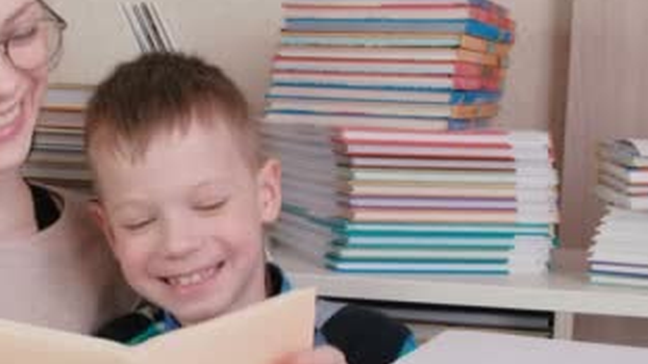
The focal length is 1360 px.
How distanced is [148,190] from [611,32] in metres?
0.92

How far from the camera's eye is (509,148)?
1720 mm

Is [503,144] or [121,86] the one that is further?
[503,144]

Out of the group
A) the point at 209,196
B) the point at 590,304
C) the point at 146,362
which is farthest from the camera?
the point at 590,304

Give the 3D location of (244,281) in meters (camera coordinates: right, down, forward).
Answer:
(-0.08, 0.10, 1.39)

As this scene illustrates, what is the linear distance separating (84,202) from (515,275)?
56 cm

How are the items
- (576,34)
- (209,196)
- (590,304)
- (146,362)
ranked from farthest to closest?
(576,34)
(590,304)
(209,196)
(146,362)

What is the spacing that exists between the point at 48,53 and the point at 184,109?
173 millimetres

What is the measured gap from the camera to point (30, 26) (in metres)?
1.38

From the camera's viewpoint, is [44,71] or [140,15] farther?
[140,15]

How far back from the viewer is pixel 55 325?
148 centimetres

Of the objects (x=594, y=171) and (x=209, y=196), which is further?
(x=594, y=171)

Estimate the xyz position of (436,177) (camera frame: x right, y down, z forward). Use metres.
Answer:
(0.14, -0.01, 1.72)

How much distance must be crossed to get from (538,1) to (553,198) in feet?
1.40

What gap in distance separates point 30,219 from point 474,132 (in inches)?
22.7

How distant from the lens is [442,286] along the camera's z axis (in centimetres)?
169

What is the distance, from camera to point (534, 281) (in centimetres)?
172

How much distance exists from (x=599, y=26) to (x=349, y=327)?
774 millimetres

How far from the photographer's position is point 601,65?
2.00m

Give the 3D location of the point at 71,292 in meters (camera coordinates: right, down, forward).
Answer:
(-0.28, 0.12, 1.49)

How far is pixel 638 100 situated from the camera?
6.55 ft

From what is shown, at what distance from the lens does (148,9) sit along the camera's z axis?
172 centimetres

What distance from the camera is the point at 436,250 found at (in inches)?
68.4
